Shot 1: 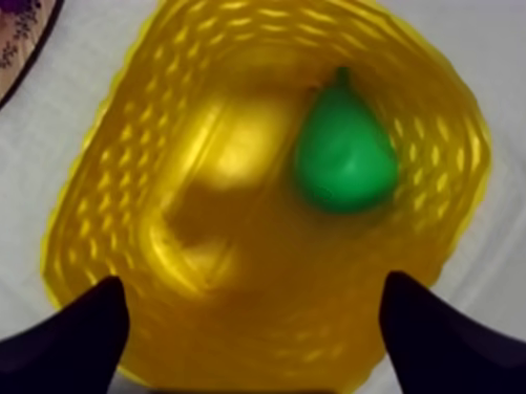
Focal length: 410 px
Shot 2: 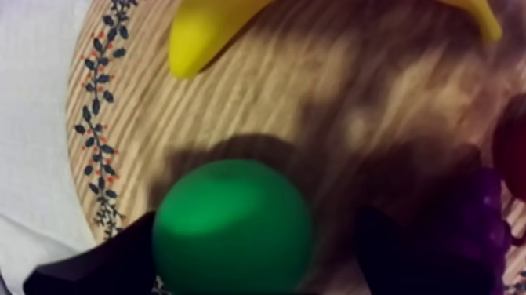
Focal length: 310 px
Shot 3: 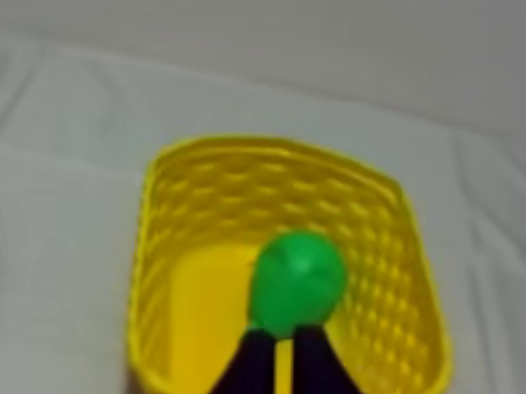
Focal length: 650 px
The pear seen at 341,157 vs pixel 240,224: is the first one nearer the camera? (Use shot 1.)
yes

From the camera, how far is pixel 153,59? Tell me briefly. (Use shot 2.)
Pixel 153,59 sits about 13.0 cm away.

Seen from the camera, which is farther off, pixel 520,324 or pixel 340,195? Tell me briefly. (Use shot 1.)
Pixel 520,324, I'd say.

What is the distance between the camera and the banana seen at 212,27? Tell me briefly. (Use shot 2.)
About 10.8 cm.

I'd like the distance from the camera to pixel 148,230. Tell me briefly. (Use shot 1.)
Around 25.9 cm.

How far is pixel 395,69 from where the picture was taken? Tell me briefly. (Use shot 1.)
Approximately 20.2 cm.

